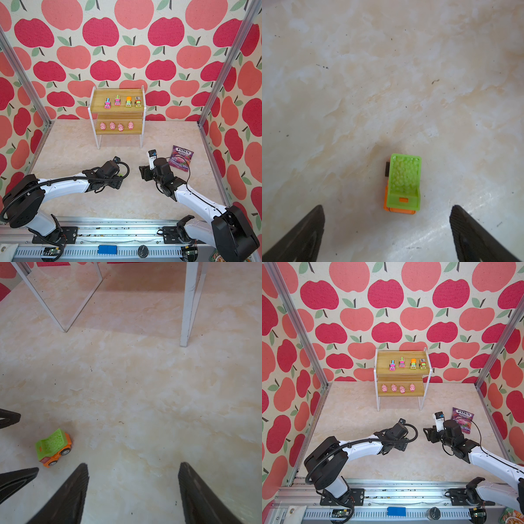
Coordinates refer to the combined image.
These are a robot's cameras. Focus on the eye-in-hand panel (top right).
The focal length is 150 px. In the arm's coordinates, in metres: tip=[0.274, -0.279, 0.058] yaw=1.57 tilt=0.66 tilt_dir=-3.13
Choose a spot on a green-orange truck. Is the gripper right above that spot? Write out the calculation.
Green-orange truck: pixel (403, 184)
Spot straight below the gripper: (387, 204)
Error right in the picture ~ 0.012 m
Error up in the picture ~ 0.013 m
Picture right, in the arm's axes = (cos(yaw), sin(yaw)) = (cos(1.57), sin(1.57)) = (0.001, 1.000)
Picture up, in the arm's axes = (-sin(yaw), cos(yaw)) = (-1.000, 0.001)
Move = error right * picture right + error up * picture up = 0.012 * (0.001, 1.000) + 0.013 * (-1.000, 0.001) = (-0.013, 0.012) m
Target = tip + move = (0.274, -0.279) + (-0.013, 0.012) = (0.261, -0.267) m
Distance to move = sqrt((-0.013)**2 + 0.012**2) = 0.018 m
Lined up (within 0.02 m)? 0.018 < 0.02, so yes
